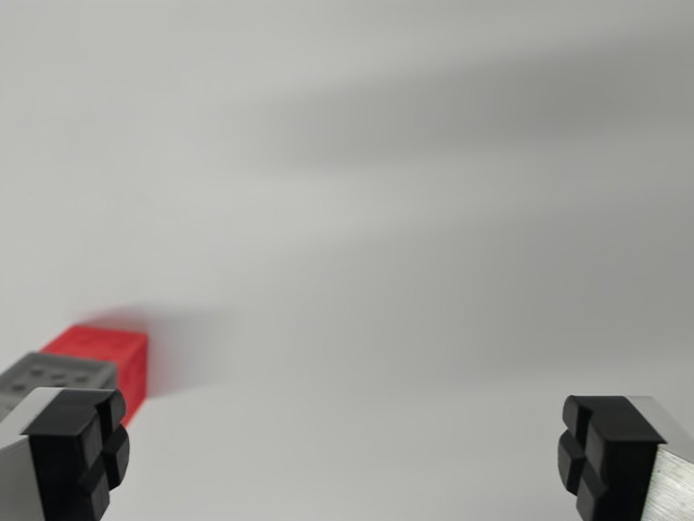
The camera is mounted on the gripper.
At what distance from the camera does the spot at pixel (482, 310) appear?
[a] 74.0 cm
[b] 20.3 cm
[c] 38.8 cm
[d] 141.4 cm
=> [c] 38.8 cm
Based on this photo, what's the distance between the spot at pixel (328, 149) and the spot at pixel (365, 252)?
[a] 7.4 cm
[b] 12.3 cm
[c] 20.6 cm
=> [a] 7.4 cm
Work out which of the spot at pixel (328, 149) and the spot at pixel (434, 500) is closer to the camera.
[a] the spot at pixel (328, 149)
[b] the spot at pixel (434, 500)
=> [a] the spot at pixel (328, 149)
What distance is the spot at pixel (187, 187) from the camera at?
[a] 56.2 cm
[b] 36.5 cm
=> [b] 36.5 cm
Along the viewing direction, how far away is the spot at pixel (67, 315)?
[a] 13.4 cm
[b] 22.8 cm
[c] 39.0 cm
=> [c] 39.0 cm
